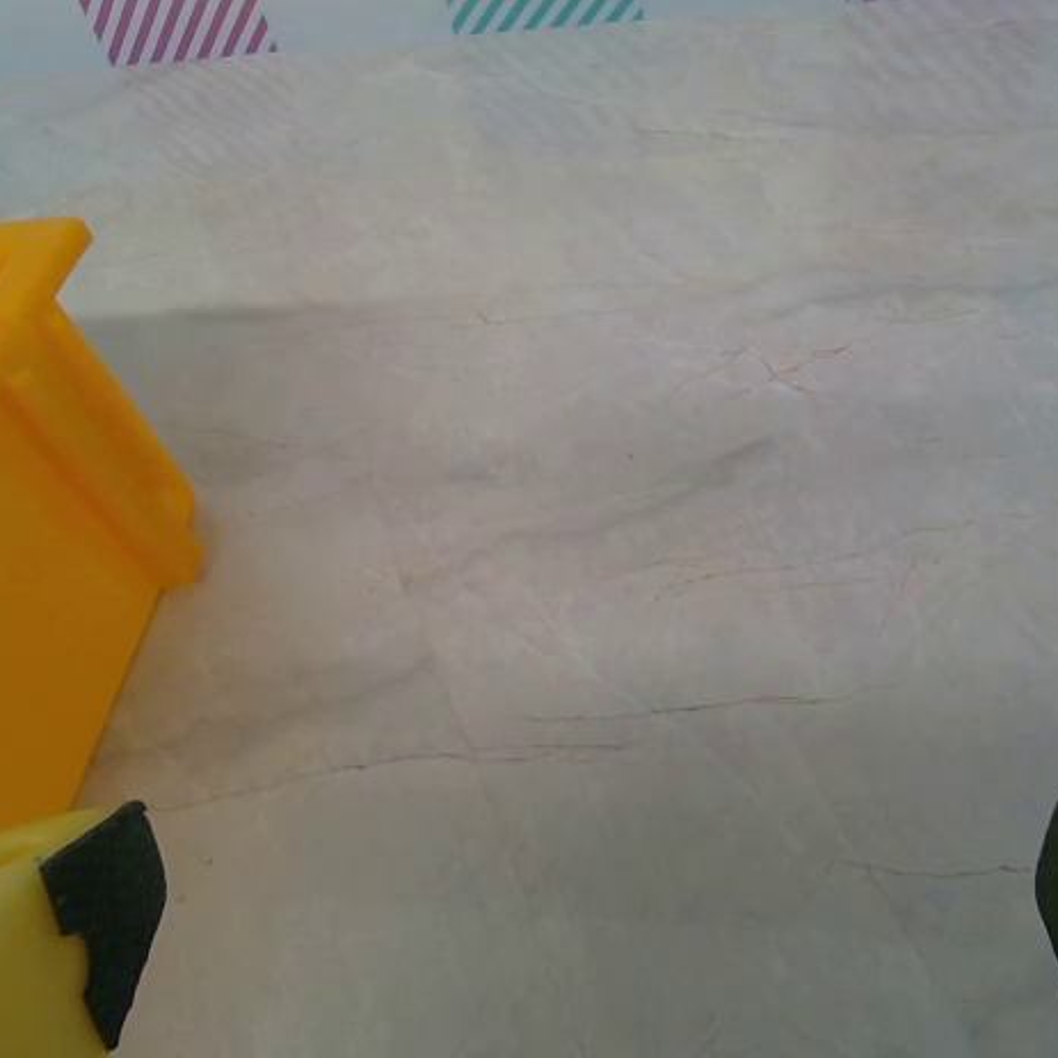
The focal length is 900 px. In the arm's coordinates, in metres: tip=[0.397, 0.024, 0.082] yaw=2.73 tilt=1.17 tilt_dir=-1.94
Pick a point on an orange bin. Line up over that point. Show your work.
Orange bin: pixel (30, 508)
Spot straight below the gripper: (643, 1008)
Offset right in the picture ≈ -0.106 m
Offset up in the picture ≈ 0.074 m
Picture right, in the arm's axes = (cos(yaw), sin(yaw)) = (cos(2.73), sin(2.73)) = (-0.916, 0.400)
Picture up, in the arm's axes = (-sin(yaw), cos(yaw)) = (-0.400, -0.916)
Move = offset right × picture right + offset up × picture up = -0.106 × (-0.916, 0.400) + 0.074 × (-0.400, -0.916) = (0.067, -0.110) m
Goal = tip + move = (0.397, 0.024) + (0.067, -0.110) = (0.464, -0.086) m
Length of the move = √(0.067² + (-0.110)²) = 0.129 m
Already lined up (within 0.02 m)? 0.129 ≥ 0.02, so no
